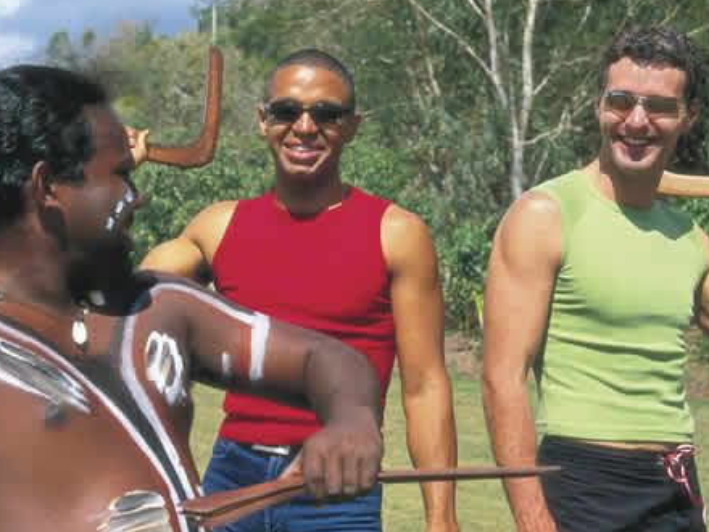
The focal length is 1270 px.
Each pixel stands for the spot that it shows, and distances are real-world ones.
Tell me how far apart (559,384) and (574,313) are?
0.21 metres

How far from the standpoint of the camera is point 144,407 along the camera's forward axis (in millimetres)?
2023

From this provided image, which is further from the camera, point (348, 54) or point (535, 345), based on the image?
point (348, 54)

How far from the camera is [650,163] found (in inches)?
143

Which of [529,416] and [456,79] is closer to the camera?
[529,416]

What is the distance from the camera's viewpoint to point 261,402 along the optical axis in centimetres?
368

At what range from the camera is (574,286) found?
3.58 metres

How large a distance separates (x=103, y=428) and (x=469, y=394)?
17660 mm

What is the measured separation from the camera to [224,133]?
34.2 m

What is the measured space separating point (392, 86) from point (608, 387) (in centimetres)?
3101

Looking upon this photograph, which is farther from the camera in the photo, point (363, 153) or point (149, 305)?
point (363, 153)

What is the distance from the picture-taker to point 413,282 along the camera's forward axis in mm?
3804

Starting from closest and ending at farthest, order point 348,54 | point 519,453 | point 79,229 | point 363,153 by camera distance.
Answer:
point 79,229 < point 519,453 < point 363,153 < point 348,54

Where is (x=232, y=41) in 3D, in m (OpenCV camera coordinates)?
(-7.09, -13.09, 73.80)

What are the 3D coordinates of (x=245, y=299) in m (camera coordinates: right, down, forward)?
(-0.33, 0.10, 3.87)

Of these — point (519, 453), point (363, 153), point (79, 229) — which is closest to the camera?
point (79, 229)

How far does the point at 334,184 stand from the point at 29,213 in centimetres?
208

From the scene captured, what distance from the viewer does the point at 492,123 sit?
31294 millimetres

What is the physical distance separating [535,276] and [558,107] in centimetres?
2990

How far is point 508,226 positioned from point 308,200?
0.69 meters

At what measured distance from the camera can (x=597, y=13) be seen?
102 ft

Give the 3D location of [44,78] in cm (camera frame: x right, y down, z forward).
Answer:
(-52, -31, 210)

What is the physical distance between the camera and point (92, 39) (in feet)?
7.78
